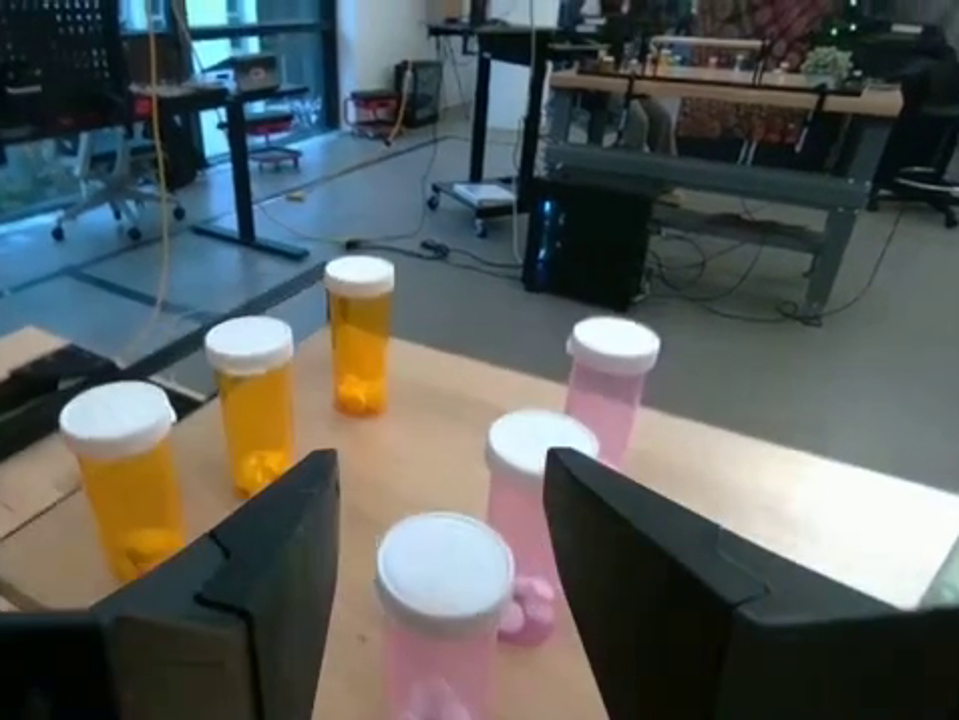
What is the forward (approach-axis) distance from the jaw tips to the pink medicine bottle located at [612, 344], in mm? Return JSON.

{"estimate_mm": 95}

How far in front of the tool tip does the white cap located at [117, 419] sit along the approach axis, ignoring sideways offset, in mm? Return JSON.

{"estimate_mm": 50}

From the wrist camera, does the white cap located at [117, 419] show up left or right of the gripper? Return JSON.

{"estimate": "left"}

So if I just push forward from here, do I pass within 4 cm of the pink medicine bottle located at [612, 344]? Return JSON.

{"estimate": false}

